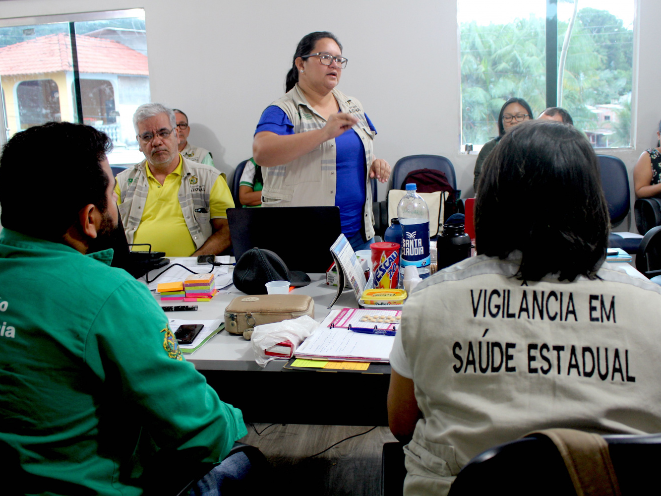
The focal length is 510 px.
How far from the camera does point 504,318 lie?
770mm

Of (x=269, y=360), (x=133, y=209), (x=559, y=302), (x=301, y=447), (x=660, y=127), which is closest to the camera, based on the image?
(x=559, y=302)

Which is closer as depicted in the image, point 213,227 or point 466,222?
point 466,222

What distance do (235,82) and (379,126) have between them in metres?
1.40

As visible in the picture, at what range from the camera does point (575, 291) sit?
2.52ft

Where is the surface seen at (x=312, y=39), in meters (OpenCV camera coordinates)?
(-0.08, -0.96, 2.32)

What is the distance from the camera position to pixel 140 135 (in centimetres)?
271

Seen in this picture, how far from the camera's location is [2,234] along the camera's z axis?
34.9 inches

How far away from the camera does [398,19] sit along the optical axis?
14.4 feet

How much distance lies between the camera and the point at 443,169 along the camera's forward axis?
4.40 meters

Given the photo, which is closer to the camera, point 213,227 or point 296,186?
point 296,186

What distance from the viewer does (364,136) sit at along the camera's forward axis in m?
2.44

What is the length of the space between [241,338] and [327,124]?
1070 millimetres

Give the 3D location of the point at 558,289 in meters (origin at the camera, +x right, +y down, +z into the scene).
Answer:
(0.35, 0.06, 0.77)

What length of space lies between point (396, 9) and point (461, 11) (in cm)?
57

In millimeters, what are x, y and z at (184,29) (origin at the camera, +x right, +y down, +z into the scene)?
(-1354, -2022, 4705)

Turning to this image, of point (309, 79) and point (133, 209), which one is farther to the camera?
point (133, 209)

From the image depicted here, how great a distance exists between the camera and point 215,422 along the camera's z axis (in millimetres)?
956

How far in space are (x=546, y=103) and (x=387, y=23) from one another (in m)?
1.57

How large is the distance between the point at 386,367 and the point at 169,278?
114cm

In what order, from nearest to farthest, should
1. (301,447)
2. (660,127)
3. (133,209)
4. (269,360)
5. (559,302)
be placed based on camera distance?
(559,302), (269,360), (301,447), (133,209), (660,127)

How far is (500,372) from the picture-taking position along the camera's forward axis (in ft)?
2.48

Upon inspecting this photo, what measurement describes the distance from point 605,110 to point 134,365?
4694mm
